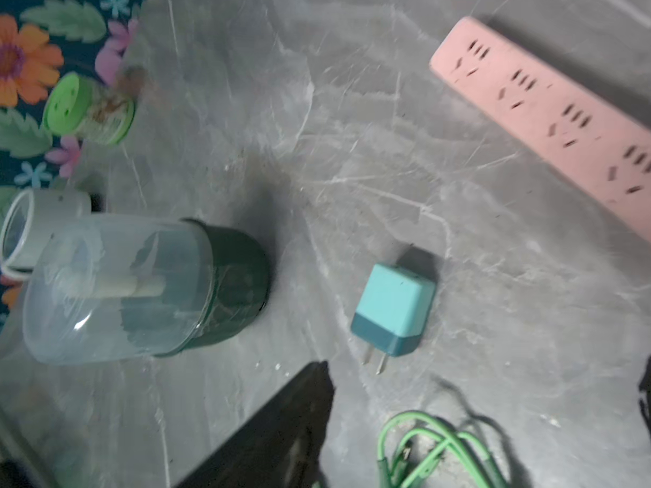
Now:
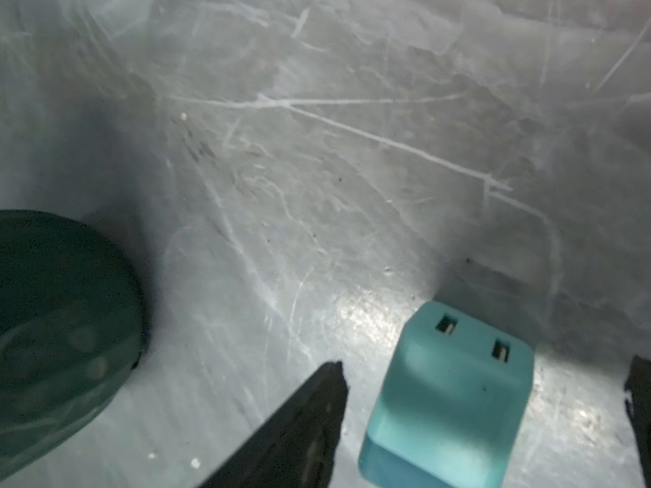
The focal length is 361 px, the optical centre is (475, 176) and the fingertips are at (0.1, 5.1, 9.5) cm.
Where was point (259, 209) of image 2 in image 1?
[326, 228]
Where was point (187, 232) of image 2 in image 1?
[293, 242]
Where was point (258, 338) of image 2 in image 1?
[317, 293]
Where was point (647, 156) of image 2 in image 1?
[485, 191]
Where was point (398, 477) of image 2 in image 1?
[364, 328]
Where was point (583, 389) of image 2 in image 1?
[459, 306]
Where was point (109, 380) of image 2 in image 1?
[252, 305]
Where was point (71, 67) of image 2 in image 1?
[259, 171]
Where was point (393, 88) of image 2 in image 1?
[387, 170]
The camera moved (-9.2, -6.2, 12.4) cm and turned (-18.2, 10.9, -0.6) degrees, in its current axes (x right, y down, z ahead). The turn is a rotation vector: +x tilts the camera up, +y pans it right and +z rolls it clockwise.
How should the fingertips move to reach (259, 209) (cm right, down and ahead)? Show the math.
Match in image 1: (326, 228)
Lens distortion: small
Without the rotation = (326, 228) rotated by (18.2, -10.9, 0.6) degrees = (236, 109)
Disparity in y = 109 - 209 = -100 px
Pixels from centre = 109 - 176 = -67 px
Depth = (focal length · move down - pixels from centre · move ahead) / disparity = (361 · (-6.2) - (-67) · 12.4) / (-100) = (-2238.2 - (-830.8)) / (-100) = -1407.4 / (-100) = 14.1 cm
Right of the camera = (x - centre x) · depth / focal length = (259 - 475) · 14.1 / 361 = -8.4 cm
Down from the camera = (y - centre y) · depth / focal length = (209 - 176) · 14.1 / 361 = 1.3 cm
Offset = (right, down, depth) - fingertips = (-8.4, 1.3, 14.1) - (0.1, 5.1, 9.5) = (-8.5, -3.8, 4.6) cm
Would the fingertips close on that exact spot? no
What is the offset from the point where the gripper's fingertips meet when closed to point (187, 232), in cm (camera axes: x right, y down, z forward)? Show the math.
Match in image 1: (293, 242)
Lens distortion: small
Without the rotation = (293, 242) rotated by (18.2, -10.9, 0.6) degrees = (198, 124)
Disparity in y = 124 - 232 = -108 px
Pixels from centre = 124 - 176 = -52 px
Depth = (focal length · move down - pixels from centre · move ahead) / disparity = (361 · (-6.2) - (-52) · 12.4) / (-108) = (-2238.2 - (-644.8)) / (-108) = -1593.4 / (-108) = 14.8 cm
Right of the camera = (x - centre x) · depth / focal length = (187 - 475) · 14.8 / 361 = -11.8 cm
Down from the camera = (y - centre y) · depth / focal length = (232 - 176) · 14.8 / 361 = 2.3 cm
Offset = (right, down, depth) - fingertips = (-11.8, 2.3, 14.8) - (0.1, 5.1, 9.5) = (-11.9, -2.8, 5.3) cm
Would the fingertips close on that exact spot? no
